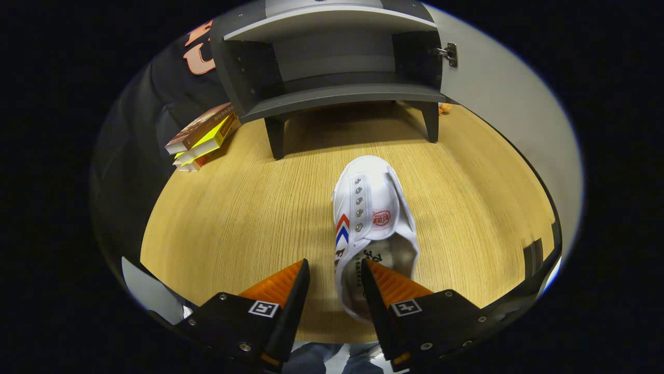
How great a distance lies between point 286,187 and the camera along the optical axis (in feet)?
0.873

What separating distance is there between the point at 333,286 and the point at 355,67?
21.92 inches

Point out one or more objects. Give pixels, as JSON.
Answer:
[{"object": "red stamp", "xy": [381, 218]}]

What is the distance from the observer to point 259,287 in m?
0.096

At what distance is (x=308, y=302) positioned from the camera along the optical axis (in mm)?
153

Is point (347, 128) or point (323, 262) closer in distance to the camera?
point (323, 262)

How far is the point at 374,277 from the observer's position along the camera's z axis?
0.112 m

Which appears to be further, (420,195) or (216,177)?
(216,177)

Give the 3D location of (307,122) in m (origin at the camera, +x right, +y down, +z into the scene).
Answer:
(-0.076, -0.213, 0.402)

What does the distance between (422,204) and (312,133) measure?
28.8cm

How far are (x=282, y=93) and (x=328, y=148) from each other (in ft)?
0.523

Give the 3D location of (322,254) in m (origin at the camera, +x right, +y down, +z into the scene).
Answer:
(-0.016, 0.082, 0.190)

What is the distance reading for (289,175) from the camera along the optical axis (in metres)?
0.283

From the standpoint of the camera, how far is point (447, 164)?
0.829 ft

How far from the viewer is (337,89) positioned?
0.730ft

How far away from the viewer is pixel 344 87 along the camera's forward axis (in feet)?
0.762

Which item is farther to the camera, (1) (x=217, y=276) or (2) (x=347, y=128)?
(2) (x=347, y=128)

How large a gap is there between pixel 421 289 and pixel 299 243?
0.156m
